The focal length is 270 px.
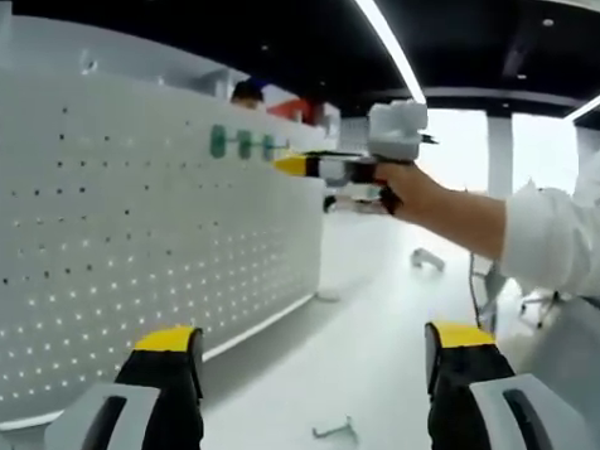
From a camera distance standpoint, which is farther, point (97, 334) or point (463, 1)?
point (463, 1)

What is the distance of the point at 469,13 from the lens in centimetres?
177.9

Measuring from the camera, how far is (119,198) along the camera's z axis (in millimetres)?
233

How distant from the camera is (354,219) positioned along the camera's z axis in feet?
5.632

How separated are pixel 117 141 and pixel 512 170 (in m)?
5.499

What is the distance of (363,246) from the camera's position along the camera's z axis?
105.8cm

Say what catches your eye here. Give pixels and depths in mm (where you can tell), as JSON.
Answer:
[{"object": "loose metal hook", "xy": [335, 432]}, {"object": "white table", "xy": [369, 348], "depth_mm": 396}, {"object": "white perforated mounting plate", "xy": [92, 248], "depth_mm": 212}]

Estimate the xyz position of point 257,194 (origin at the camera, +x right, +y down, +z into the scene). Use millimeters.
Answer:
(-66, -47, 412)

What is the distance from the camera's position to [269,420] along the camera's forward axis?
9.82 inches

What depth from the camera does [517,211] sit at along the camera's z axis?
9.10 inches

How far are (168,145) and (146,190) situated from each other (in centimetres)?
5.8

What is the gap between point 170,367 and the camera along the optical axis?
74 millimetres

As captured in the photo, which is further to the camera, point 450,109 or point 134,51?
point 450,109

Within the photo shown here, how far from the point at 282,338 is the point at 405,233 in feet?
3.394

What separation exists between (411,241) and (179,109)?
1096mm

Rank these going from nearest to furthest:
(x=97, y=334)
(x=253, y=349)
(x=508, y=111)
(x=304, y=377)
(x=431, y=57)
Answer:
1. (x=97, y=334)
2. (x=304, y=377)
3. (x=253, y=349)
4. (x=431, y=57)
5. (x=508, y=111)

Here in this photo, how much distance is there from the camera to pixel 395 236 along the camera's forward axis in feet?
4.045

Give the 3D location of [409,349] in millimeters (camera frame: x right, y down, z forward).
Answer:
(176, 209, 381)
